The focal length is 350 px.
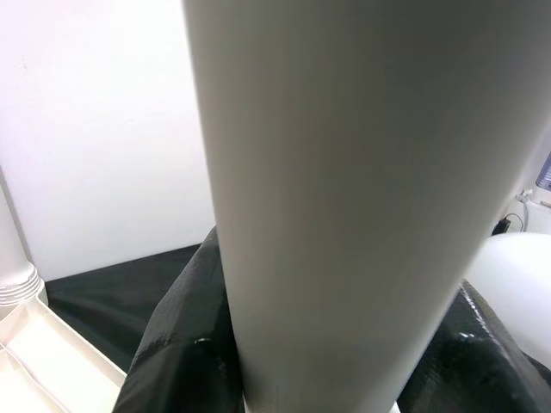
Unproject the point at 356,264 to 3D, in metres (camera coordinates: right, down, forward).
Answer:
(0.012, 0.009, 0.056)

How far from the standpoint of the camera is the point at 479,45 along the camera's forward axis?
4.0cm

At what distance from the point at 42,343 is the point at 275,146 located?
1.681 ft

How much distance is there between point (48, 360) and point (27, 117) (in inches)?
11.29

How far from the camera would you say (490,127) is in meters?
0.045

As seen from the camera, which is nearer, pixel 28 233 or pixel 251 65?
pixel 251 65

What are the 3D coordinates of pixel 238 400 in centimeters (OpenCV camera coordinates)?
(-0.7, 3.6, 6.5)

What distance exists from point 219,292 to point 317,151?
0.032m

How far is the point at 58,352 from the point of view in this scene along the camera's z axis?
1.397 ft

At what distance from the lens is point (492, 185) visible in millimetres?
50

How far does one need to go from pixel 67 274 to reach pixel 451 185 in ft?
1.823

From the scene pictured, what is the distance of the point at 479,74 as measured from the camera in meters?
0.042

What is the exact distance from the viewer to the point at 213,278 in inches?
2.61

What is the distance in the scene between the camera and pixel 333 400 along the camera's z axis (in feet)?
0.199

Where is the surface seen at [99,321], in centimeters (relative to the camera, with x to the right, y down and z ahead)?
(-24.6, 15.9, 48.3)

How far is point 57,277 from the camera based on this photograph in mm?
484

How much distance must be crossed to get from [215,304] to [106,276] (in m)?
0.529

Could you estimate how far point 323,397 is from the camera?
0.198 ft

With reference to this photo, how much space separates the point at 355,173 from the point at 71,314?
53.9 cm

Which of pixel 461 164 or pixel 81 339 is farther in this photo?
pixel 81 339
